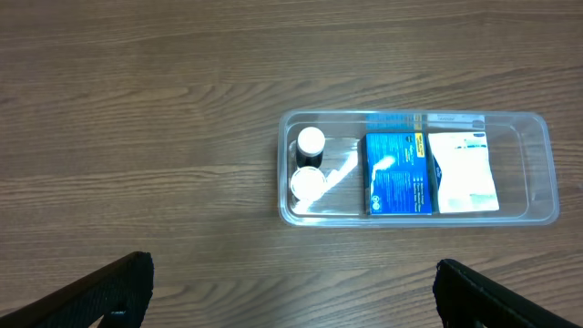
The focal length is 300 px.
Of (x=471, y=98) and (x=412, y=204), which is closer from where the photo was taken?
(x=412, y=204)

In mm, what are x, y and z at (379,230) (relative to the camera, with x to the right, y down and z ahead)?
(122, 94, 419)

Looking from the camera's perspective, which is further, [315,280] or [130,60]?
[130,60]

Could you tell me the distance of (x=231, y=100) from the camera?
1.450ft

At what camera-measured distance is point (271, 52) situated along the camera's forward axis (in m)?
0.457

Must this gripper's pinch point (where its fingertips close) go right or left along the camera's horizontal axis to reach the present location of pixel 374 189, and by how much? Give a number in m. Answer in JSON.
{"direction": "right", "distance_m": 0.110}

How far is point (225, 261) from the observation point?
40.4 centimetres

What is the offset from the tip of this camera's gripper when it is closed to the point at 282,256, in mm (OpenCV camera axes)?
(-13, 93, 313)

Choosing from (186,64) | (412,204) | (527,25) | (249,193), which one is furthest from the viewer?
(527,25)

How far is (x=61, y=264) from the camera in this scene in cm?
39.5

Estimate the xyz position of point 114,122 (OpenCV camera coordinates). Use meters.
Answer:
(-0.261, -0.062, 0.430)

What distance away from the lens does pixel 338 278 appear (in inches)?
15.99

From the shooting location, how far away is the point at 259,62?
0.454m

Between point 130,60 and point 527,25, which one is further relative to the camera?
point 527,25

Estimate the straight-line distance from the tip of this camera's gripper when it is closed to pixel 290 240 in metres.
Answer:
0.325

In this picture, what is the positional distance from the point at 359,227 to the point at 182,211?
0.816 feet

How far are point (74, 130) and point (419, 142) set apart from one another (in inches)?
19.39

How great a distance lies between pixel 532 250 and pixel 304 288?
333mm

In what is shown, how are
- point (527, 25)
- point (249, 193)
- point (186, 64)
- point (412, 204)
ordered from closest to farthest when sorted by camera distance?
point (412, 204) → point (249, 193) → point (186, 64) → point (527, 25)

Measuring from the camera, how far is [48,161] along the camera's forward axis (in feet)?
1.368

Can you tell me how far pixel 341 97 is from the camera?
450 millimetres

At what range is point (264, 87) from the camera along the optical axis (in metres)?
0.447

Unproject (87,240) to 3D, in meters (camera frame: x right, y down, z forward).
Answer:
(-0.281, 0.104, 0.401)

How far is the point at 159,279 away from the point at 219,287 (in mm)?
82

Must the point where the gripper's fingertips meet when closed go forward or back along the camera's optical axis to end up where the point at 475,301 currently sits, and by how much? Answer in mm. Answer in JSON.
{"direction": "back", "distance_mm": 20}

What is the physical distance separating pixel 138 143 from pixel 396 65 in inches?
16.02

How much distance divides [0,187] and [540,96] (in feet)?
2.667
